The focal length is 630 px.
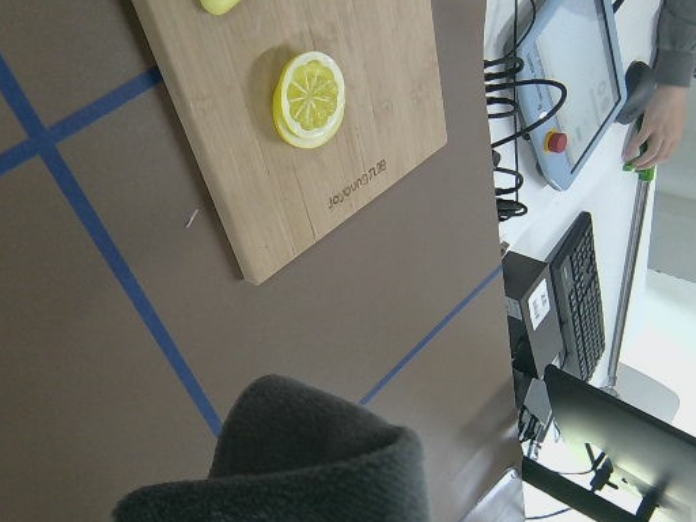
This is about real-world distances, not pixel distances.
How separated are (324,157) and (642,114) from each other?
2.960 feet

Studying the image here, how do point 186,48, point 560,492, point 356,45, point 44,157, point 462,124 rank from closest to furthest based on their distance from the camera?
1. point 44,157
2. point 186,48
3. point 356,45
4. point 462,124
5. point 560,492

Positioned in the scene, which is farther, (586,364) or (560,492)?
(586,364)

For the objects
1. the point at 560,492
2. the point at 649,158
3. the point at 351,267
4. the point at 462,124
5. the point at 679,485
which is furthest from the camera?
the point at 649,158

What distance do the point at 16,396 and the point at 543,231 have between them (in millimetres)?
863

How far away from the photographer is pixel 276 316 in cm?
52.7

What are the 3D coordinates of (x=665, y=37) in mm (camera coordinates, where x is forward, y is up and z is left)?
(1117, 388, -551)

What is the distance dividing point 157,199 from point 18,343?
122 millimetres

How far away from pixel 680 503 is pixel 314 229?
0.794 metres

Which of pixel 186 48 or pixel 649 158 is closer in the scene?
pixel 186 48

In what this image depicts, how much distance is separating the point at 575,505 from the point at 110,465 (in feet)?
2.769

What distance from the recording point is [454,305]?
2.391 feet

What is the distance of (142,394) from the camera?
453 millimetres

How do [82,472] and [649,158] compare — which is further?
[649,158]

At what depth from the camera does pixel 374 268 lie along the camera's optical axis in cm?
60.1

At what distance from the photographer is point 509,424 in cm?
95.9

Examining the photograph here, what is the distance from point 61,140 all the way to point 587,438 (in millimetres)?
901

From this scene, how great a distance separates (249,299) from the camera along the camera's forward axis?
1.640ft

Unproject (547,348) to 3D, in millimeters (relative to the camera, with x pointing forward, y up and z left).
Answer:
(1089, -152, -344)

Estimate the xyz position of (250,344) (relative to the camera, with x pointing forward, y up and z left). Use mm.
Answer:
(515, -69, 80)

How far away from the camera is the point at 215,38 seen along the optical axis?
39.3cm

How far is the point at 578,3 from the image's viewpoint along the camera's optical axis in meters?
0.861

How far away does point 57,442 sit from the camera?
416mm
